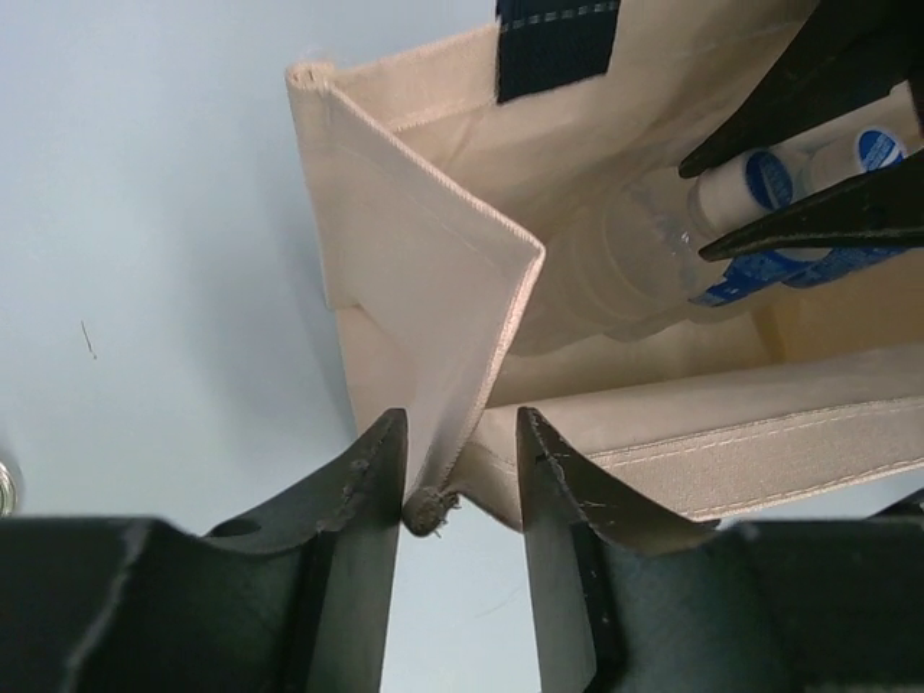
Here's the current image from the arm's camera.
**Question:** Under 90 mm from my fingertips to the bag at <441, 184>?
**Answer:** Yep

